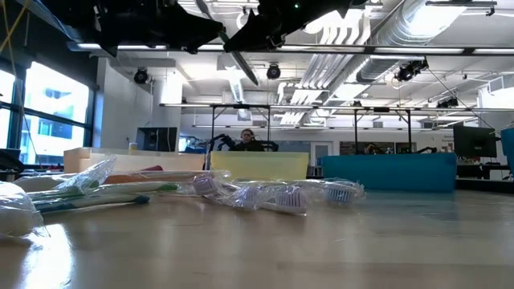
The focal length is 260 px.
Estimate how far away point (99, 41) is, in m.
0.459
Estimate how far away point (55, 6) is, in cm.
40.9
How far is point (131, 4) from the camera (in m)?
0.467
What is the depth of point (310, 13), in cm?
42.8
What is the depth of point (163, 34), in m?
0.389
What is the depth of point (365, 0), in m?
0.457
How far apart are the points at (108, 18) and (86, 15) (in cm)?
3.1
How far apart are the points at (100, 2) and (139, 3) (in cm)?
6.3
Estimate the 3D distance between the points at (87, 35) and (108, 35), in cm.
3.6
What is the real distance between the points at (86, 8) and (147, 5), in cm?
13.1
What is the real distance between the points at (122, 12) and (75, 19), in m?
0.072
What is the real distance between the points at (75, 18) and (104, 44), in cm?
5.2
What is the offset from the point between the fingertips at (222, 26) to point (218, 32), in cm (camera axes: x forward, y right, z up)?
1.3, -1.0, -0.4
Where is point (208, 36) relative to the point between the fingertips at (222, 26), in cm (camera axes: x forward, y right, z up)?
1.8, -2.8, -0.9
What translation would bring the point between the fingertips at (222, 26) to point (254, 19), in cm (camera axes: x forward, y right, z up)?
-3.3, 5.6, -0.3
